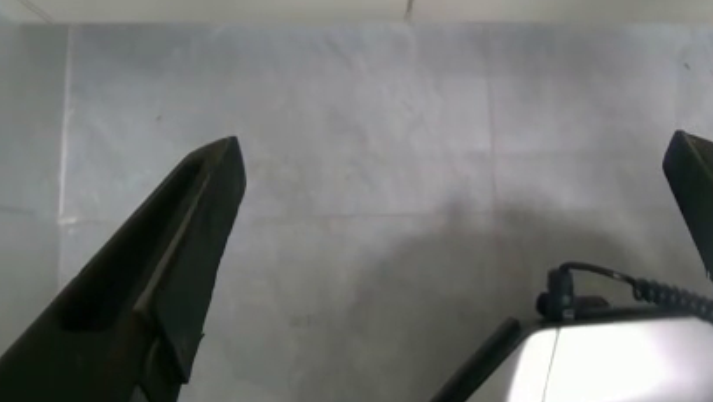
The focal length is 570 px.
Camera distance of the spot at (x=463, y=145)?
Somewhere near 77.9 cm.
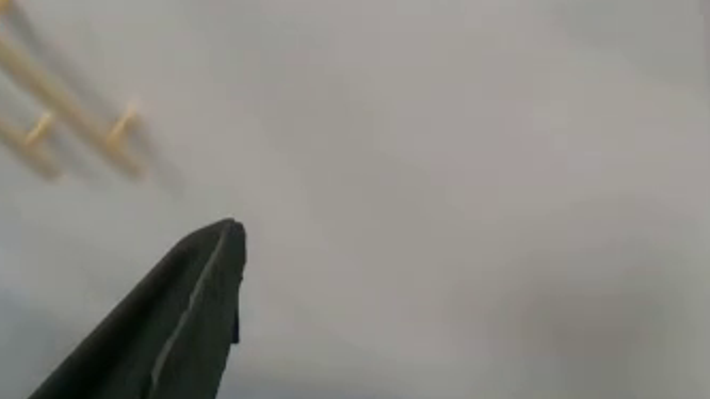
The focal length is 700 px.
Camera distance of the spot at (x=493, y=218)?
Somewhere near 44.0 cm.
